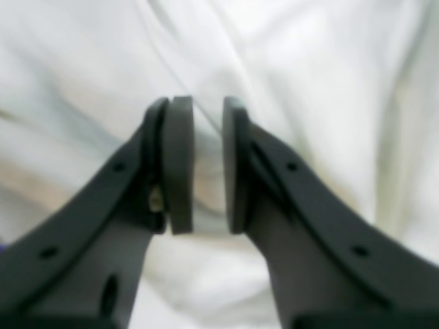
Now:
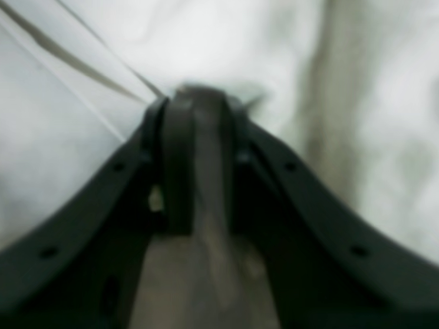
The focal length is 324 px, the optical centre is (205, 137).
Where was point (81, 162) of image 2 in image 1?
[326, 50]
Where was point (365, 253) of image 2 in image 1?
on the gripper
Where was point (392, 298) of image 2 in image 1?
on the gripper
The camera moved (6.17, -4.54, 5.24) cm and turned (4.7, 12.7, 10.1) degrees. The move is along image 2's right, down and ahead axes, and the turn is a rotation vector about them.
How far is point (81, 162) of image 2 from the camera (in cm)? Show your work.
Same point in image 1: (326, 50)
Lens distortion: small
With the camera's turn undone = (326, 50) rotated by (-4.7, -12.7, -10.1) degrees = (235, 69)
Disparity in x = 235 − 81 = 154 px
Pixels from centre = 235 − 205 = 30 px
Depth = (focal length × move right − pixels from centre × move ahead) ÷ disparity = (324 × 6.17 − 30 × 5.24) ÷ 154 = (1999.08 − 157.2) ÷ 154 = 1841.88 ÷ 154 = 12.0 cm
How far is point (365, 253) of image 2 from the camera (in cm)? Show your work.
Same point in image 1: it moves with the camera, so can't triangulate
Depth by eye ≈ 5.8 cm
